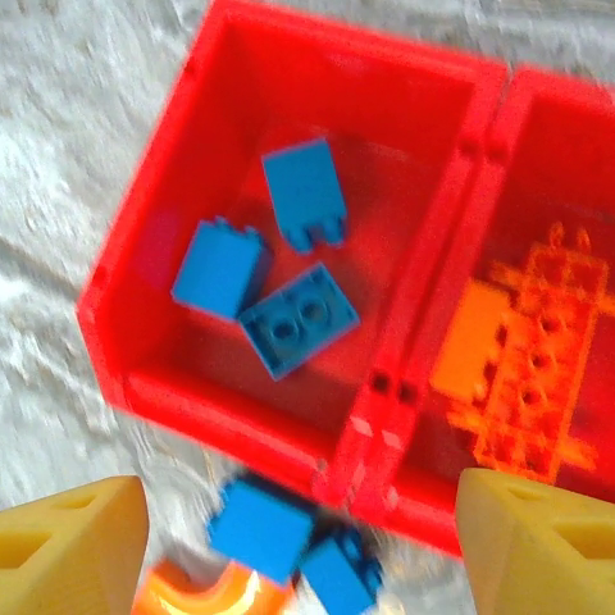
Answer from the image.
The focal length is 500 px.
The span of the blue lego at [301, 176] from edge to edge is 1.2in.
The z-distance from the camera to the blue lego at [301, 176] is 9.1in.
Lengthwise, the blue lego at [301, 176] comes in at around 1.8in.
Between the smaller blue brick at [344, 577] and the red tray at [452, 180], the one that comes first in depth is the red tray.
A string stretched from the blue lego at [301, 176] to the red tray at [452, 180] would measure 3.1in.
